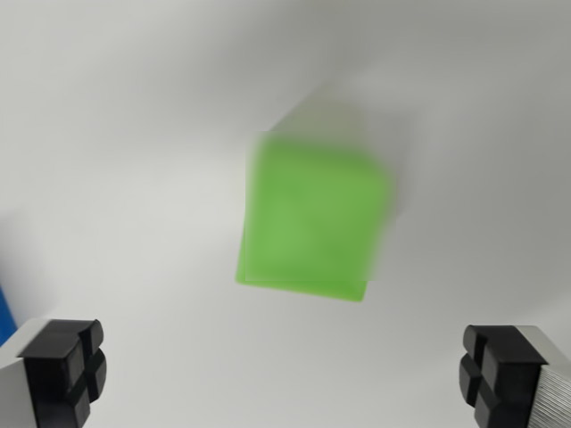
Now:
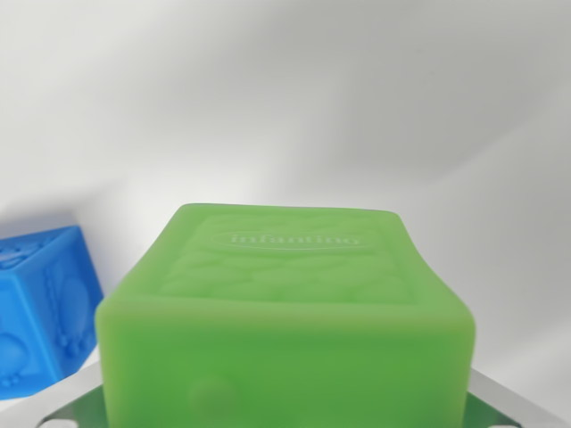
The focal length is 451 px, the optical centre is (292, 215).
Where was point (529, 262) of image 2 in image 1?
[393, 281]
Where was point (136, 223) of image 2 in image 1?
[36, 247]
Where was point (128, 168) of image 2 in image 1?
[25, 198]
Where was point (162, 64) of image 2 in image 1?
[49, 107]
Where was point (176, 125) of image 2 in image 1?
[65, 160]
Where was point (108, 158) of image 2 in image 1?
[6, 190]
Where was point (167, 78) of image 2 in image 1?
[54, 120]
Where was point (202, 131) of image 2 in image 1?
[90, 166]
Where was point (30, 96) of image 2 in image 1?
out of view
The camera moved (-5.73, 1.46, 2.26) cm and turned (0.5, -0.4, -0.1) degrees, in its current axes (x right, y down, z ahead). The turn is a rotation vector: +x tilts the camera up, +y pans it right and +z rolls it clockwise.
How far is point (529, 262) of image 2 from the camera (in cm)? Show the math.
In image 1: (393, 281)
Lens distortion: small
Without the rotation = (393, 281) rotated by (-0.5, 0.4, 0.1) degrees = (396, 285)
Shift in x = 396 - 529 = -133 px
Pixels from centre = 396 - 292 = 104 px
Depth = (focal length * move right - pixels from centre * move ahead) / shift = (451 * (-5.73) - 104 * 2.26) / (-133) = (-2584.23 - 235.04) / (-133) = -2819.27 / (-133) = 21.2 cm
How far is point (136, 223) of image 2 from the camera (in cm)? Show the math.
In image 1: (36, 247)
Lens distortion: small
Without the rotation = (36, 247) rotated by (-0.5, 0.4, 0.1) degrees = (40, 250)
Shift in x = 40 - 136 = -96 px
Pixels from centre = 40 - 292 = -252 px
Depth = (focal length * move right - pixels from centre * move ahead) / shift = (451 * (-5.73) - (-252) * 2.26) / (-96) = (-2584.23 - (-569.52)) / (-96) = -2014.71 / (-96) = 21.0 cm
